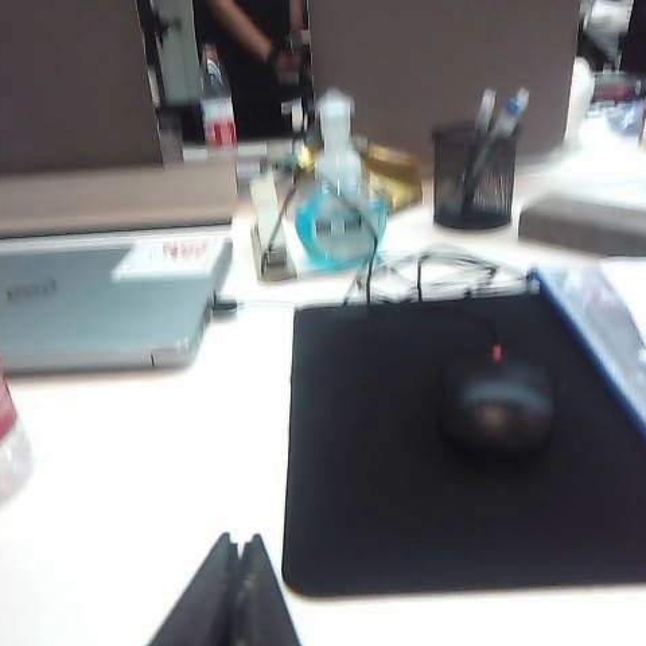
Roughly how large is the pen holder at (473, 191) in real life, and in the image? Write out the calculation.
Real size ≈ 9.4 cm
Edges: (471, 227), (476, 133)
Size in the image = √((476 - 471)² + (227 - 133)²) = 94 px
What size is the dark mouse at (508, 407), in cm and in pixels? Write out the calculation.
Real size ≈ 5.8 cm
Edges: (440, 407), (552, 407)
Size in the image = 552 - 440 = 112 px
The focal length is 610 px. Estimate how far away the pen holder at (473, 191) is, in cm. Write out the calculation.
Depth = focal length × real size / size in the image = 610 × 9.4 / 94 = 61.0 cm
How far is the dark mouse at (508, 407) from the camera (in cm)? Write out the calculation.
Depth = focal length × real size / size in the image = 610 × 5.8 / 112 = 31.6 cm
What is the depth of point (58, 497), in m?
0.334
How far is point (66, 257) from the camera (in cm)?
60.5
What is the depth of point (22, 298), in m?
0.525
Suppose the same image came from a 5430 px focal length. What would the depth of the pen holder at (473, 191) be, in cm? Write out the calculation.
Depth = focal length × real size / size in the image = 5430 × 9.4 / 94 = 543.0 cm
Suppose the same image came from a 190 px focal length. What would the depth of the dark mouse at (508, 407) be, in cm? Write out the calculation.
Depth = focal length × real size / size in the image = 190 × 5.8 / 112 = 9.8 cm
